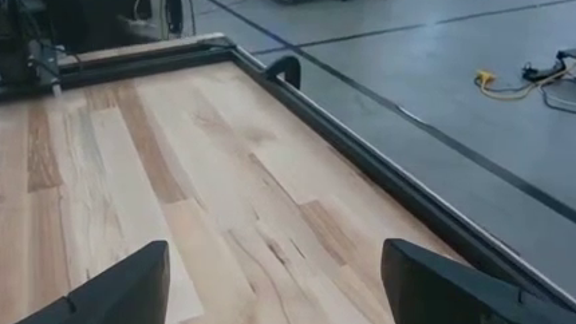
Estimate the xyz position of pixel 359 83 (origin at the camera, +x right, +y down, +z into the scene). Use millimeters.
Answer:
(451, -503, 2905)

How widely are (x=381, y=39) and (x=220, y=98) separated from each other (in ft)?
10.435

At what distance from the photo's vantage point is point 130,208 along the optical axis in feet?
1.440

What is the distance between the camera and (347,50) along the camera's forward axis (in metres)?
3.407

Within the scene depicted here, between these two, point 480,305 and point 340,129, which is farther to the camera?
point 340,129

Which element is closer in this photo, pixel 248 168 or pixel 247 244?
pixel 247 244

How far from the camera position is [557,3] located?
4385 mm

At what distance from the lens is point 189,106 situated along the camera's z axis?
2.124 ft

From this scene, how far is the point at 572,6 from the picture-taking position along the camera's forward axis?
4289mm

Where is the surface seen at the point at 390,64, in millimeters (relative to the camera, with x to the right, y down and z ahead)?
(704, -678, 3182)

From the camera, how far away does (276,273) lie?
373 millimetres

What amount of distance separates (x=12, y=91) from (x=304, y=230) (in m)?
0.527

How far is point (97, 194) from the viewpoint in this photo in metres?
0.456

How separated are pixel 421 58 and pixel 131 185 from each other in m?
3.121

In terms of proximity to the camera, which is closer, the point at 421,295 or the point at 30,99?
the point at 421,295

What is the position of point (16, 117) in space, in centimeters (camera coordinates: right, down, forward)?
(-40.5, -6.8, 60.6)

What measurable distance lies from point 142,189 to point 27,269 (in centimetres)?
14.5

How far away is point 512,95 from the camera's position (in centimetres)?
279.2

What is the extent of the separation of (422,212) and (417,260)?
0.363 meters

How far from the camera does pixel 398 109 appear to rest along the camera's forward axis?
2602 millimetres

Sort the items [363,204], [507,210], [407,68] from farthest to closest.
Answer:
[407,68] > [507,210] > [363,204]

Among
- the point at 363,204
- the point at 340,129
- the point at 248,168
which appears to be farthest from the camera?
the point at 340,129

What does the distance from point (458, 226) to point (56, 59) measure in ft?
2.203
